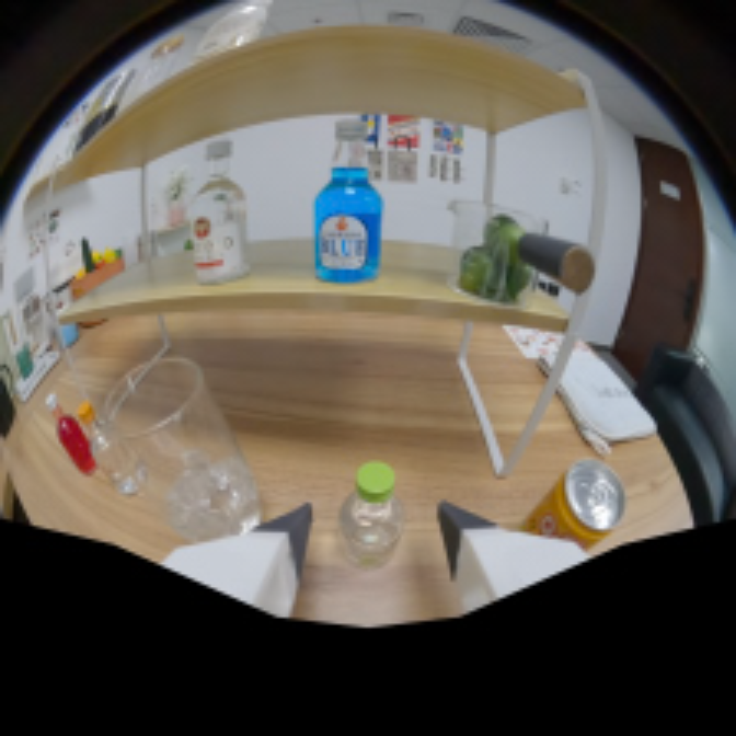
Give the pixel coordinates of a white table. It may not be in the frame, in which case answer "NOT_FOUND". NOT_FOUND
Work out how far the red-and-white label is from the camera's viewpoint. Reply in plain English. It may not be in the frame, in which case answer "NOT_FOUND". It's roughly 14.0 centimeters from the lens.
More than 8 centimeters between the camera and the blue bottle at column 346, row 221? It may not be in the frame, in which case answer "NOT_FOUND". yes
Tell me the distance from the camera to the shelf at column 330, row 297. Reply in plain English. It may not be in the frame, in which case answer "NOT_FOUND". 14.6 centimeters, roughly.
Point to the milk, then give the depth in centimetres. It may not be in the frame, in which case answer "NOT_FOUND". NOT_FOUND
